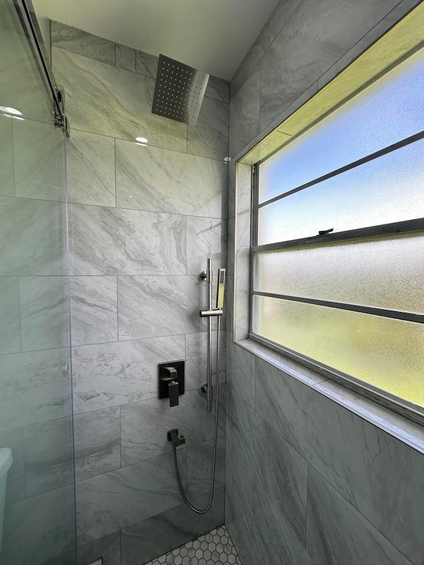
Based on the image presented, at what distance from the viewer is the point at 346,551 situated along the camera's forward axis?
0.66m

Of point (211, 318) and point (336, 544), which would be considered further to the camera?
point (211, 318)

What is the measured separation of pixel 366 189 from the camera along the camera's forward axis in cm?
77

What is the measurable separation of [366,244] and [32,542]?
150 cm

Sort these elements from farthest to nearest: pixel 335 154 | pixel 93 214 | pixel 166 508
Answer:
pixel 166 508, pixel 93 214, pixel 335 154

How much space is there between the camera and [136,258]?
1179 millimetres

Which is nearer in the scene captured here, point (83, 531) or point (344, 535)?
point (344, 535)

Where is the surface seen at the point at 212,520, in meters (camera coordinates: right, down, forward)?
(0.00, 1.50, 1.42)

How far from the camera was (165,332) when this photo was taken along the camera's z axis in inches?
49.5

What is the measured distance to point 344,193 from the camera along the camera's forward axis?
2.77ft

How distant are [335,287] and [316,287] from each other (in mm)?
91

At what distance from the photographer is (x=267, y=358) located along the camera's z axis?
1059 millimetres

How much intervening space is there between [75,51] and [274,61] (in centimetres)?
91

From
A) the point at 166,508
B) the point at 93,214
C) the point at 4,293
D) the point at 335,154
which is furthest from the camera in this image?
the point at 166,508

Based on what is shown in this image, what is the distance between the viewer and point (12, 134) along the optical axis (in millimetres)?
630

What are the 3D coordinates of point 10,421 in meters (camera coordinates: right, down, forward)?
(-0.55, 0.38, 0.61)

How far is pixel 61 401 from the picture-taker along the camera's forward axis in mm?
974

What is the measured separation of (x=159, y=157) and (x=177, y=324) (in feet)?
3.01

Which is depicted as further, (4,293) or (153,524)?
(153,524)

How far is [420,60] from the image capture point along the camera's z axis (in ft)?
2.06

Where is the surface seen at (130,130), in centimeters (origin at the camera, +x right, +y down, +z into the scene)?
(-42, -77, 115)

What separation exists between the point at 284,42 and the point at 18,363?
1568 mm

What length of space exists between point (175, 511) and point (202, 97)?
2.23 m
